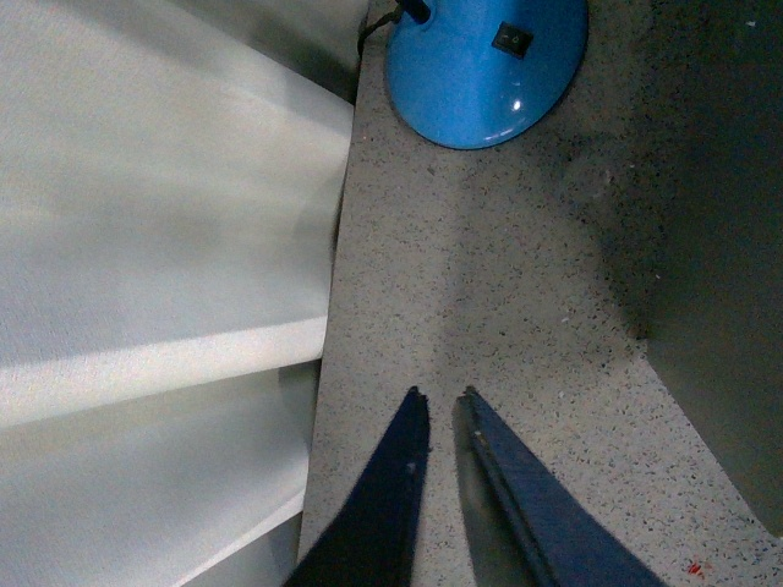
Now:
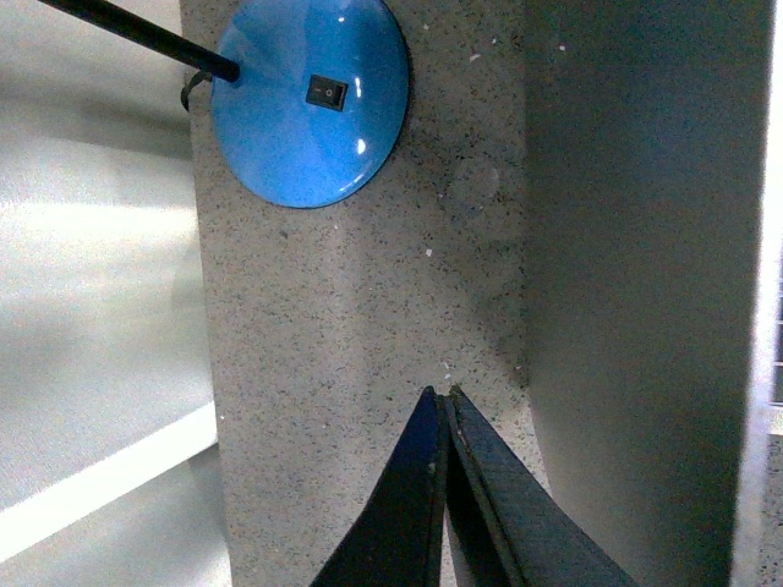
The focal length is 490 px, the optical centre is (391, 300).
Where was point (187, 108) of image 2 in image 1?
[361, 49]
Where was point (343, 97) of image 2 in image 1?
[526, 46]
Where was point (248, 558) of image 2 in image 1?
[328, 467]
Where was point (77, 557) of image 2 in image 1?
[195, 419]
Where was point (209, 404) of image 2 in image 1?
[322, 318]
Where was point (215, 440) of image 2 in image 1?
[321, 352]
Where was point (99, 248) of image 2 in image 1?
[271, 152]
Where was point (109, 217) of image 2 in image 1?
[289, 124]
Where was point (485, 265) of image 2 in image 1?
[624, 220]
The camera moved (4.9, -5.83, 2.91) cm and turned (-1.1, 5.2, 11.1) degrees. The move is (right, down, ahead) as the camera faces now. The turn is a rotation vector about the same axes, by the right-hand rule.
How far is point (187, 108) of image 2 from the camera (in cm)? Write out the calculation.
Same point in image 1: (361, 49)
Lens distortion: small
With the camera's turn undone = (361, 49) rotated by (1.1, -5.2, -11.1) degrees = (266, 48)
Parallax in x = 266 - 187 = 79 px
Pixels from centre = 266 - 391 = -125 px
Depth = (focal length * move right - pixels from centre * move ahead) / parallax = (490 * 4.9 - (-125) * 2.91) / 79 = (2401 - (-363.75)) / 79 = 2764.75 / 79 = 35.0 cm
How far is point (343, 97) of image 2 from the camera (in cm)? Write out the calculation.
Same point in image 1: (526, 46)
Lens distortion: small
With the camera's turn undone = (526, 46) rotated by (1.1, -5.2, -11.1) degrees = (429, 21)
Parallax in x = 429 - 343 = 86 px
Pixels from centre = 429 - 391 = 38 px
Depth = (focal length * move right - pixels from centre * move ahead) / parallax = (490 * 4.9 - 38 * 2.91) / 86 = (2401 - 110.58) / 86 = 2290.42 / 86 = 26.6 cm
